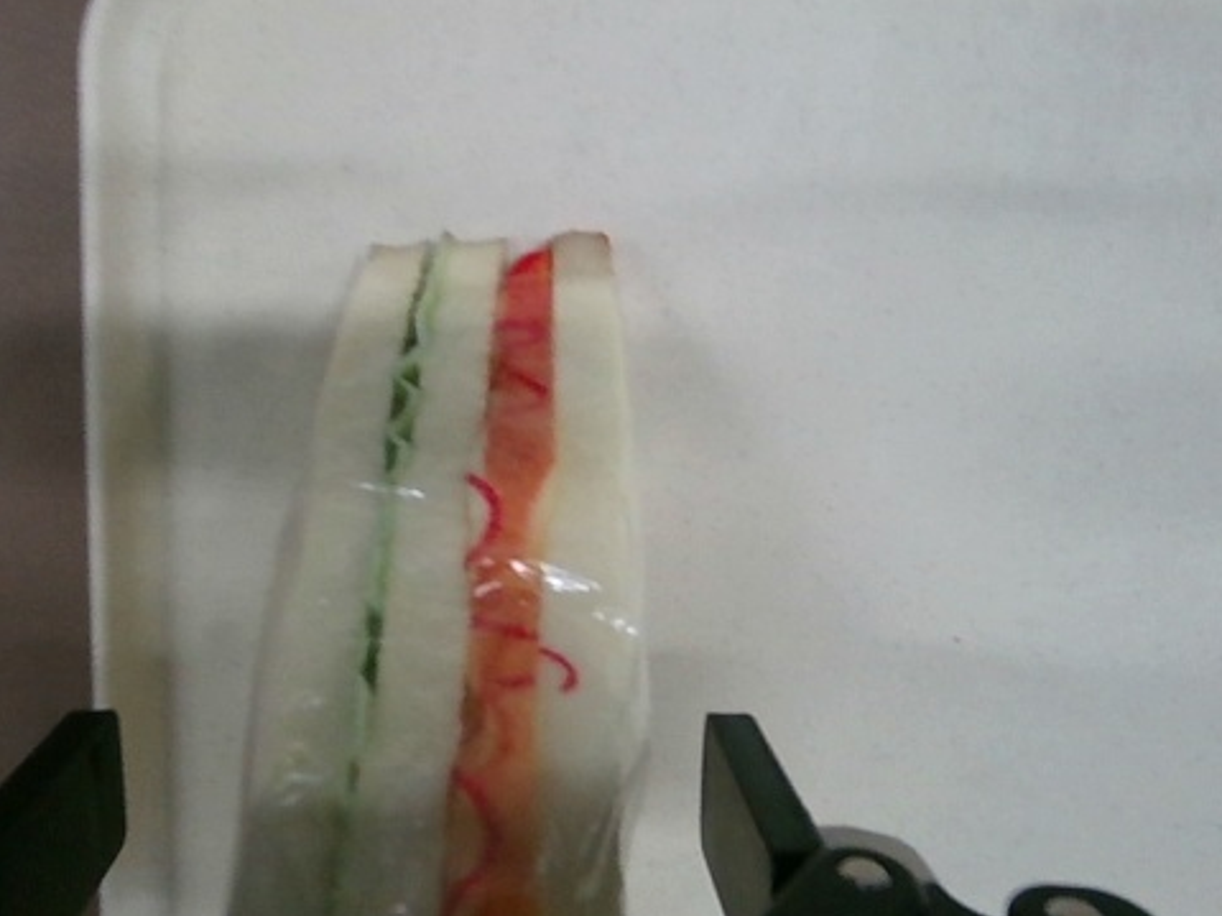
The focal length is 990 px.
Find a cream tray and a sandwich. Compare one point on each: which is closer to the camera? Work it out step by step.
Cream tray: pixel (947, 297), depth ≈ 19.2 cm
Sandwich: pixel (463, 628), depth ≈ 13.5 cm
Comparison: 13.5 < 19.2
Closer: sandwich
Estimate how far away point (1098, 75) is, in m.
0.184
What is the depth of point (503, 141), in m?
0.191
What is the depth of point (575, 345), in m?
0.162
